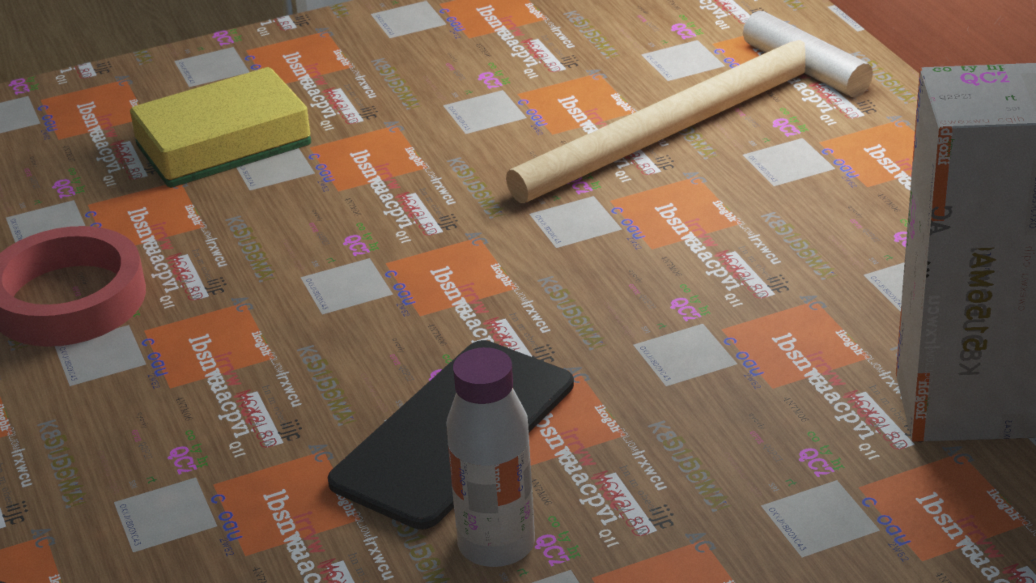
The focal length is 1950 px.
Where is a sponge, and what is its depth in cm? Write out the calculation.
Position in the image: (220, 126)
Endpoints: (140, 150), (302, 103)
Apparent size = √((302 - 140)² + (150 - 103)²) = 169 px
Physical size ≈ 12.0 cm
Depth = focal length · physical size / apparent size = 1950 · 12.0 / 169 = 138.5 cm
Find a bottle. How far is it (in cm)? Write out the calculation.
Position in the image: (490, 461)
Endpoints: (449, 460), (529, 453)
Apparent size = √((529 - 449)² + (460 - 453)²) = 80 px
Physical size ≈ 4.2 cm
Depth = focal length · physical size / apparent size = 1950 · 4.2 / 80 = 102.4 cm
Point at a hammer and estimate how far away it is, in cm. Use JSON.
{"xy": [697, 104], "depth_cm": 138.5}
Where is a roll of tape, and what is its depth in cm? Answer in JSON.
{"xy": [78, 312], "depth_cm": 121.5}
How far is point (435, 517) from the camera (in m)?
1.069
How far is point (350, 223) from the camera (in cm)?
132.2
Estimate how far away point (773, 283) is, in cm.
124.0
